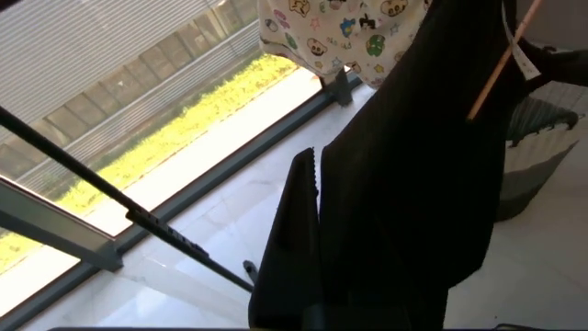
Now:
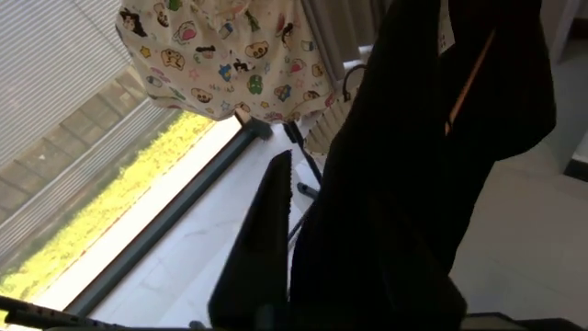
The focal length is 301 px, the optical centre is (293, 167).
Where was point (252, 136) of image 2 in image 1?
[330, 100]
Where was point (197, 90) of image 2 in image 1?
[313, 41]
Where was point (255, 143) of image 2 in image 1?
[331, 108]
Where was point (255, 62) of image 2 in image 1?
[385, 21]
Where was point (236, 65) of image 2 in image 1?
[362, 21]
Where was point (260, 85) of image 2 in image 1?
[381, 46]
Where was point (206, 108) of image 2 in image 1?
[316, 61]
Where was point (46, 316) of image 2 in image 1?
[153, 222]
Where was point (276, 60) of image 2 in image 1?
[409, 21]
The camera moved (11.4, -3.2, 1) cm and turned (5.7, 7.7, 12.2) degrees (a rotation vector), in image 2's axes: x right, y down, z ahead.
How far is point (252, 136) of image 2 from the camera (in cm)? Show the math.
Match in image 1: (330, 100)
Lens distortion: small
Corrected for the turn = (330, 100) rotated by (-5.7, -7.7, -12.2) degrees = (278, 129)
Parallax in x = 278 - 252 = 26 px
Pixels from centre = 278 - 293 = -15 px
Depth = (focal length · move right - pixels from centre · move ahead) / parallax = (301 · 11.4 - (-15) · 1) / 26 = (3431.4 - (-15)) / 26 = 3446.4 / 26 = 132.6 cm
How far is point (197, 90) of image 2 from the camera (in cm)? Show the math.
Match in image 1: (313, 41)
Lens distortion: small
Corrected for the turn = (313, 41) rotated by (-5.7, -7.7, -12.2) degrees = (250, 77)
Parallax in x = 250 - 197 = 53 px
Pixels from centre = 250 - 293 = -43 px
Depth = (focal length · move right - pixels from centre · move ahead) / parallax = (301 · 11.4 - (-43) · 1) / 53 = (3431.4 - (-43)) / 53 = 3474.4 / 53 = 65.6 cm
